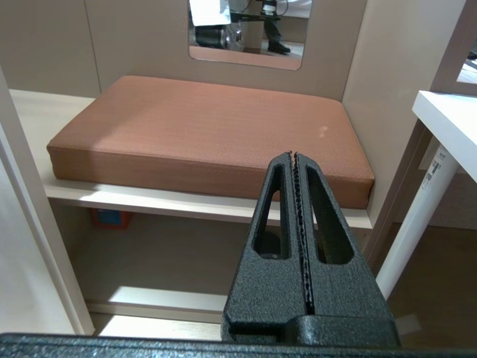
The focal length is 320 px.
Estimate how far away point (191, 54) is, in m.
0.952
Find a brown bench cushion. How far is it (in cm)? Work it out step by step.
Position in the image: (199, 124)
Edges: (67, 124), (364, 154)
Span in the image = sqrt((364 - 67)^2 + (154 - 124)^2) = 299 px
Real span: about 66.8 cm
Distance = focal length * real span / span in the image = 320 * 66.8 / 299 = 71.5 cm
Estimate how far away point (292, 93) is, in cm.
99.7
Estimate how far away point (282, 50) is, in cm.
94.8
